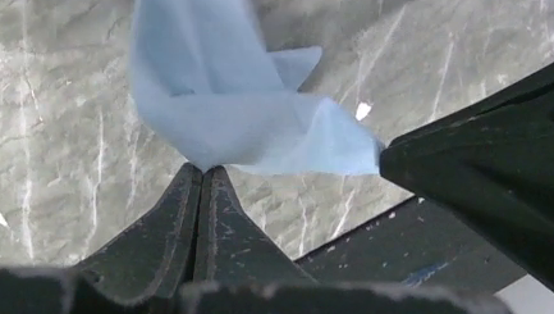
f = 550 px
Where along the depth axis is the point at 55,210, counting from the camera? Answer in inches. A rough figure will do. 9
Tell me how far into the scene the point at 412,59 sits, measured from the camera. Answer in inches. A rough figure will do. 11
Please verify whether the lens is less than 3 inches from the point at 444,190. no
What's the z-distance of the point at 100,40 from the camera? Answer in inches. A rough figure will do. 8
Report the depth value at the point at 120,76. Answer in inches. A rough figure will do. 9
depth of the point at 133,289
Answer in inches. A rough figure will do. 3
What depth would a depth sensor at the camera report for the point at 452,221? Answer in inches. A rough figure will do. 14
